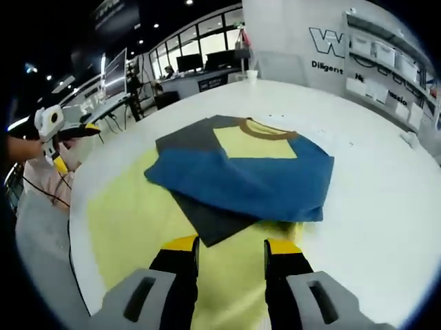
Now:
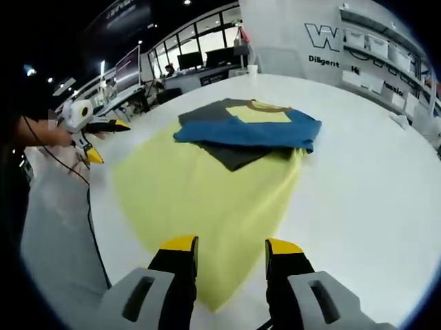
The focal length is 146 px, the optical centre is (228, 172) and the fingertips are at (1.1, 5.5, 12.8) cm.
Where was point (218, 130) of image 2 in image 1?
[196, 174]
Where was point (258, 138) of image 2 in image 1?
[247, 197]
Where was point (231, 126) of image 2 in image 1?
[214, 167]
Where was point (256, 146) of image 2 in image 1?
[244, 213]
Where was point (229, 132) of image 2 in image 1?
[210, 179]
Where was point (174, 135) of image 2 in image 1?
[145, 173]
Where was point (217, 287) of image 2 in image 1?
out of view
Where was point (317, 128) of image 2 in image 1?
[328, 171]
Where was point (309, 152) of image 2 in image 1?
[317, 221]
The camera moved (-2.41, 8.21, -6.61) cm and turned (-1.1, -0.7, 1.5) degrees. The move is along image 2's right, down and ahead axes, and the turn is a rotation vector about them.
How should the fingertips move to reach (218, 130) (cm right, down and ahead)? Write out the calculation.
Match in image 1: (196, 174)
Lens distortion: small
Corrected for the turn = (196, 174) rotated by (1.1, 0.7, -1.5) degrees = (198, 172)
Disparity in y = 172 − 130 = 42 px
Pixels from centre = 172 − 172 = 0 px
Depth = (focal length × move down − pixels from centre × move ahead) / disparity = (146 × 8.21 − 0 × (-6.61)) / 42 = (1198.66 − 0) / 42 = 1198.66 / 42 = 28.5 cm
Right of the camera ≈ -2.1 cm
Down from the camera ≈ -8.3 cm
Offset = (right, down, depth) − fingertips = (-2.1, -8.3, 28.5) − (1.1, 5.5, 12.8) = (-3.2, -13.8, 15.7) cm
If I closed now, would that point be between the fingertips? no
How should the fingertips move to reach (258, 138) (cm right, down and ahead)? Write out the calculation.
Match in image 1: (247, 197)
Lens distortion: small
Corrected for the turn = (247, 197) rotated by (1.1, 0.7, -1.5) degrees = (249, 194)
Disparity in y = 194 − 138 = 56 px
Pixels from centre = 194 − 172 = 22 px
Depth = (focal length × move down − pixels from centre × move ahead) / disparity = (146 × 8.21 − 22 × (-6.61)) / 56 = (1198.66 − (-145.42)) / 56 = 1344.08 / 56 = 24.0 cm
Right of the camera ≈ 5.0 cm
Down from the camera ≈ -5.7 cm
Offset = (right, down, depth) − fingertips = (5.0, -5.7, 24.0) − (1.1, 5.5, 12.8) = (3.9, -11.2, 11.2) cm
If I closed now, would that point be between the fingertips? no
